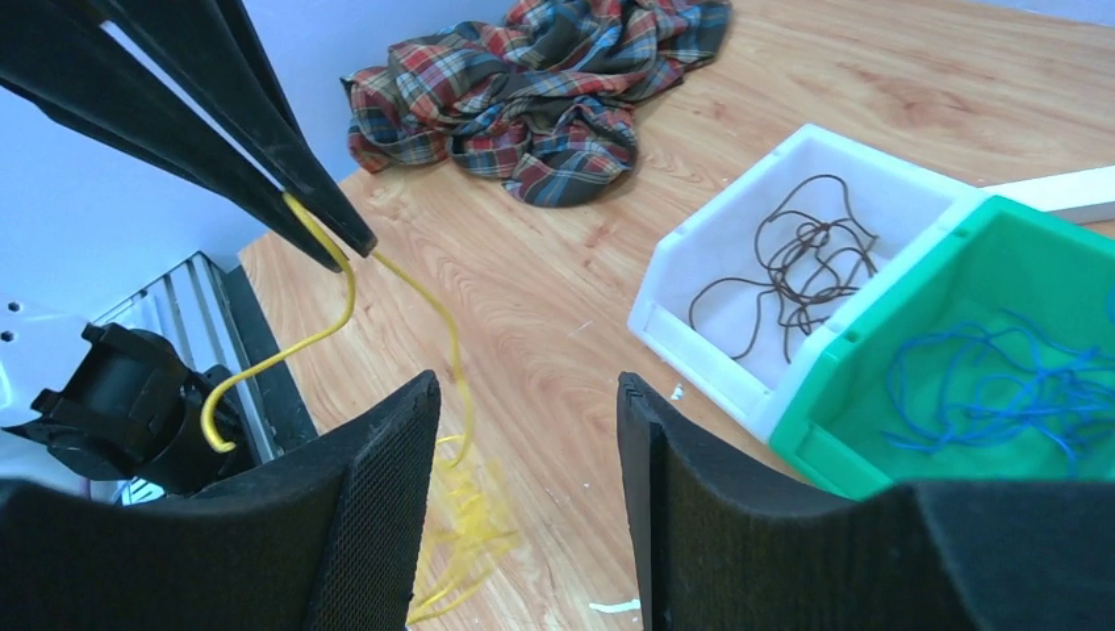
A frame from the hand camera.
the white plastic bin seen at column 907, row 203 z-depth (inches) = 13.5
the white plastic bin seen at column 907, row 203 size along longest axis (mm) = 187
